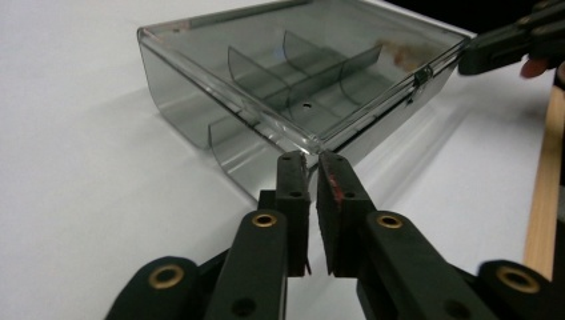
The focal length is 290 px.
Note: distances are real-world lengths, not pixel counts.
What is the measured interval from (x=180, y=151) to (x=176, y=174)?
0.088ft

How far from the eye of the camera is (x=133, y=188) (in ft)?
0.686

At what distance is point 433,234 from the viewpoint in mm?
241

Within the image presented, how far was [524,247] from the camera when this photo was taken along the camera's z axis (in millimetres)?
234

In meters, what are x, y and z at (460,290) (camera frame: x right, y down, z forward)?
(0.032, 0.023, 0.051)

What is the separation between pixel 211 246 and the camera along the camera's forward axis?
187 millimetres

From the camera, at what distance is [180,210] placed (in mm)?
202

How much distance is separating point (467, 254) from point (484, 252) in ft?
0.049

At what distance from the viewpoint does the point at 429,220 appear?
0.825 ft

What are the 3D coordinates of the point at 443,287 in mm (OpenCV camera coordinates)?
(29, 23, 52)

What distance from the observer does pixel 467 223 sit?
251 millimetres

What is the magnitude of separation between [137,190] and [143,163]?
0.092ft

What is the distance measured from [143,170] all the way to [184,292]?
0.632ft

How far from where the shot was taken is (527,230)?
0.808 feet

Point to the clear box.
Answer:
(300, 74)
